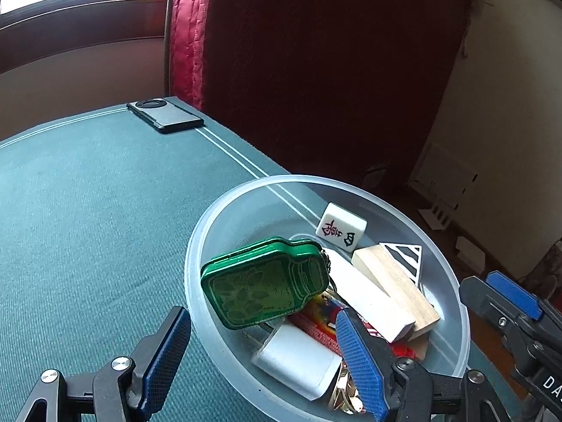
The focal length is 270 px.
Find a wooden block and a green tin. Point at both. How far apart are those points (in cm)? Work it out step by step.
Wooden block: pixel (374, 262), depth ≈ 20.8 cm
Green tin: pixel (261, 281), depth ≈ 13.3 cm
Difference across the image ≈ 9.4 cm
Depth difference = 20.8 − 13.3 = 7.5 cm
Distance = √(difference across the image² + depth difference²) = √(9.4² + 7.5²) = 12.0 cm
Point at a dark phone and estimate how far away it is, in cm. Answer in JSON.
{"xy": [169, 118], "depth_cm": 36.1}
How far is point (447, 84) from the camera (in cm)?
123.5
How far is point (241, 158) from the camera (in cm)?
32.4
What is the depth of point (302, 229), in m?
0.248
